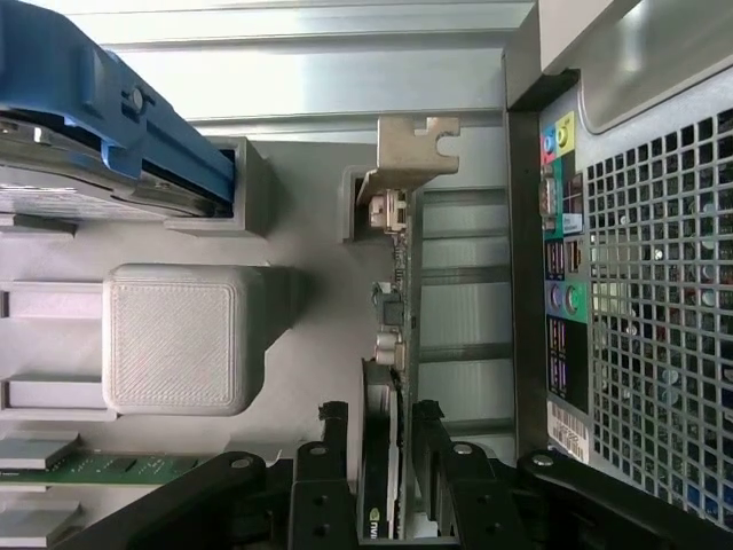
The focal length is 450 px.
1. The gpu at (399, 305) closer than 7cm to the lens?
no
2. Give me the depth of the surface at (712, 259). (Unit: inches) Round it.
approximately 4in
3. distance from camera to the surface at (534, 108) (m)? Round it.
approximately 0.21m
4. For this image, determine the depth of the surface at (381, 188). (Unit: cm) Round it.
approximately 14cm
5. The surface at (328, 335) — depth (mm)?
approximately 225mm
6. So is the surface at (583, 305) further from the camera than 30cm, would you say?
no
